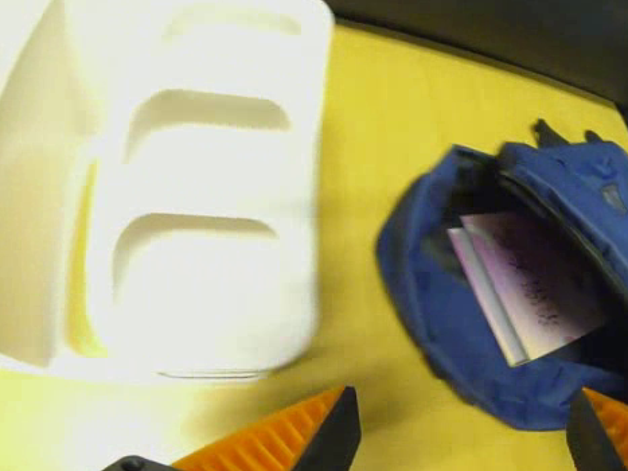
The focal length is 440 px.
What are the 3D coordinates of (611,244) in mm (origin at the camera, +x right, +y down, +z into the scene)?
(191, 8, 231)

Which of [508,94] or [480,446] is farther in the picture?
[508,94]

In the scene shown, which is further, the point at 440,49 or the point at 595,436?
the point at 440,49

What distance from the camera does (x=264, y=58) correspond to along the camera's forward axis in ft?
0.712

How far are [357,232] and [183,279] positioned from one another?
0.219 metres

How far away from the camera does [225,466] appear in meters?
0.100

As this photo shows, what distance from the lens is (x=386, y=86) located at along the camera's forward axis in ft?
1.501

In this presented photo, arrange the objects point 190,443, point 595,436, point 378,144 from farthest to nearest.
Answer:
point 378,144 → point 190,443 → point 595,436

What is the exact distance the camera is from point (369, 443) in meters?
0.312

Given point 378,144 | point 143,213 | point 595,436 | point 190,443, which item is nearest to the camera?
point 595,436

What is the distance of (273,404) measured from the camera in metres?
0.306

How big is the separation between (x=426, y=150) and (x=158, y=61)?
1.039ft

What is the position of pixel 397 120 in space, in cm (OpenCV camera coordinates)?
(8.4, -14.1, 44.4)

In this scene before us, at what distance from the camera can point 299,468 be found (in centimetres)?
9.9

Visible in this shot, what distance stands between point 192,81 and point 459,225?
273mm

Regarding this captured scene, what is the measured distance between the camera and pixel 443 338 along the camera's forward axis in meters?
0.337

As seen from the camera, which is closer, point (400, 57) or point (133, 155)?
point (133, 155)

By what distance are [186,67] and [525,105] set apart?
1.597 ft

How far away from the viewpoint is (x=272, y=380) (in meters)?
0.313

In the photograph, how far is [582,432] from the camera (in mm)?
106

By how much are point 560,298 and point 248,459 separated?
0.356m

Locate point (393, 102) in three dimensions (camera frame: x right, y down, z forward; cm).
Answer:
(8.1, -16.7, 45.3)

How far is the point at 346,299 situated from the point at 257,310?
175 mm
